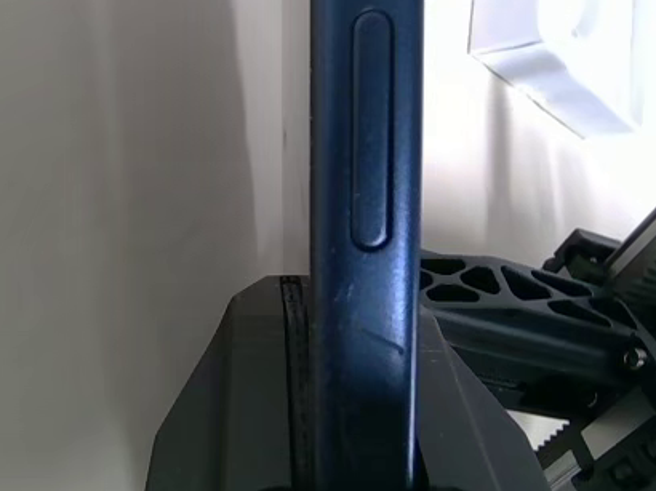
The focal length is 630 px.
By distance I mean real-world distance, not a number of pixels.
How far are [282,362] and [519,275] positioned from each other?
0.086 metres

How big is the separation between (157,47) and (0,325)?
5.4 cm

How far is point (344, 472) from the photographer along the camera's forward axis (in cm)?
5.9

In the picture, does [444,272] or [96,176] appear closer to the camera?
[96,176]

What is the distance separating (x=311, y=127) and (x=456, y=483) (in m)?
0.037

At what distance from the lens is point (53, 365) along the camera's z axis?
9.3cm

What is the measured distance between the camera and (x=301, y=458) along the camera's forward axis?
2.47 inches

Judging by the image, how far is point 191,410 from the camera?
0.221 feet

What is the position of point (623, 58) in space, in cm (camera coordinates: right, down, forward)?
(12.1, -7.8, 27.3)

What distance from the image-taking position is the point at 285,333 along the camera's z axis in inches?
2.94

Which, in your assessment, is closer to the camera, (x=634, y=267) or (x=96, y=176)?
(x=96, y=176)

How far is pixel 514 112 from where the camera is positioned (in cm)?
21.6

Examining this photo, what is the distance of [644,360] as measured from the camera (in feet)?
0.449

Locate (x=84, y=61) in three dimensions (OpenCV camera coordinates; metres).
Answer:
(-0.039, -0.030, 0.098)

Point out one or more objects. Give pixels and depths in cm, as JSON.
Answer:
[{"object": "phone", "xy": [368, 173], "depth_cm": 6.0}]

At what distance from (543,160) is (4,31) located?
191 millimetres

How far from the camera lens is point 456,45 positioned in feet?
0.618

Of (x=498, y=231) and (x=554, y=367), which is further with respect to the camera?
(x=498, y=231)
